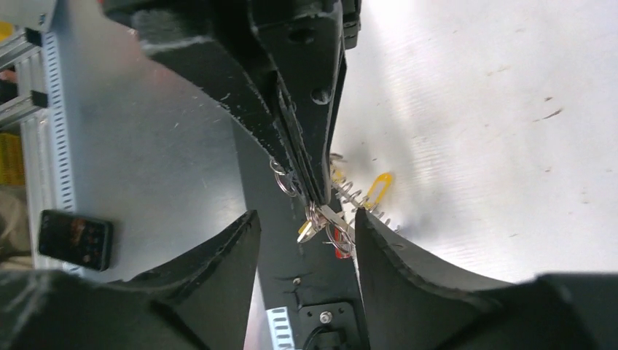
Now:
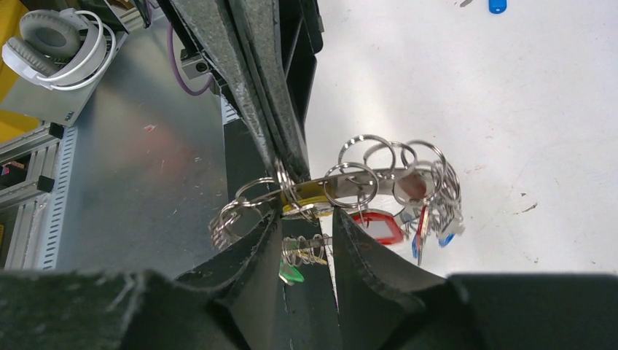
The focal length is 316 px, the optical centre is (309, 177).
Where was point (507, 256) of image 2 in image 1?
[518, 165]
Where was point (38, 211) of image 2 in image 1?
[40, 127]
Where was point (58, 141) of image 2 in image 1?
[39, 50]
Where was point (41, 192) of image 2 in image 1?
[38, 107]
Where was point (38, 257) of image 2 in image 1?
[54, 173]
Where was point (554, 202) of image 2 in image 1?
[581, 107]
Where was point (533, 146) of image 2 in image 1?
[570, 41]
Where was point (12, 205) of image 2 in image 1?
[12, 122]
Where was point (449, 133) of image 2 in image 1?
[472, 27]
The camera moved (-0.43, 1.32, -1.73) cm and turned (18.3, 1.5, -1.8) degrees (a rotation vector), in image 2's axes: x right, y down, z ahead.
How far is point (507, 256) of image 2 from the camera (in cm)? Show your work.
Match in image 1: (518, 165)
Lens distortion: small
With the camera's turn undone = (518, 165) rotated by (-18.3, -1.5, 1.8) degrees = (514, 274)
Shift in y = 274 − 256 = 18 px
Pixels from centre = 274 − 177 = 97 px
Depth = (focal length × move down − pixels from centre × move ahead) ÷ shift = (316 × 1.32 − 97 × (-1.73)) ÷ 18 = (417.12 − (-167.81)) ÷ 18 = 584.93 ÷ 18 = 32.5 cm
